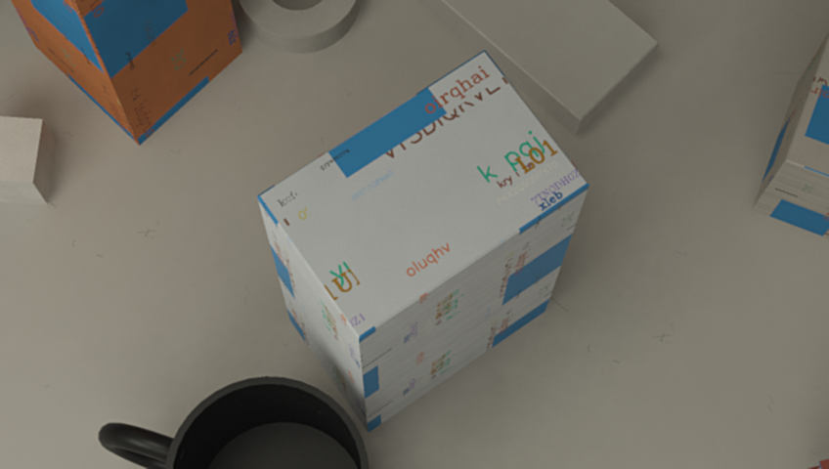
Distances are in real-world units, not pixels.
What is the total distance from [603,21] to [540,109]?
0.168 feet

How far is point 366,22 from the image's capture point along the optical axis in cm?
74.4

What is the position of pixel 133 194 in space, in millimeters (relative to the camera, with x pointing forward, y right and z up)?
(716, -131, 19)

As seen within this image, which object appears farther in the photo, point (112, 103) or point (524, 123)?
point (112, 103)

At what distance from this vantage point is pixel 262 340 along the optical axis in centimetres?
69.5

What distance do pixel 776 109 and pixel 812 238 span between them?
66 millimetres

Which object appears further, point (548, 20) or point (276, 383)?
point (548, 20)

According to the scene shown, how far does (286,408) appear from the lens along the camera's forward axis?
2.131 ft

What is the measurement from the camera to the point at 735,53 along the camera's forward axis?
74.1 centimetres

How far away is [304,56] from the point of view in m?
0.738

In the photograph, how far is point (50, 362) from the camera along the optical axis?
27.19 inches

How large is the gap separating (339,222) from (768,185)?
0.787 feet

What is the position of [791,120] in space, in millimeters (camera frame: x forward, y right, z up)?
(693, 171, 52)

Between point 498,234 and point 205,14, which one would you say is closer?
point 498,234

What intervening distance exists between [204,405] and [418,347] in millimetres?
88

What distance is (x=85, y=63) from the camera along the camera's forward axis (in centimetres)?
66.4

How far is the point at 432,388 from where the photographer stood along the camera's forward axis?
2.254ft
